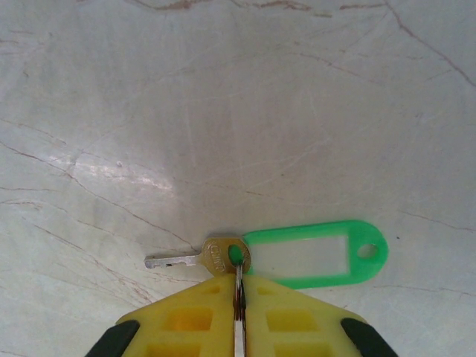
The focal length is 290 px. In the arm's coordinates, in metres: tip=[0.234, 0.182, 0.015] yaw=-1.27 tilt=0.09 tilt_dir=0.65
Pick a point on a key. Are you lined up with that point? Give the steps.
Key: pixel (212, 259)
Going straight down, the gripper lands at: (239, 277)
Offset right in the image ≈ -0.009 m
Offset up in the image ≈ 0.008 m
Image right, in the arm's axes = (cos(yaw), sin(yaw)) = (cos(-1.27), sin(-1.27)) = (0.296, -0.955)
Image up, in the arm's axes = (-sin(yaw), cos(yaw)) = (0.955, 0.296)
Move = offset right × image right + offset up × image up = -0.009 × (0.296, -0.955) + 0.008 × (0.955, 0.296) = (0.005, 0.011) m
Goal = tip + move = (0.234, 0.182) + (0.005, 0.011) = (0.239, 0.193) m
Distance to move = √(0.005² + 0.011²) = 0.012 m
Lined up (within 0.02 m)? 0.012 < 0.02, so yes
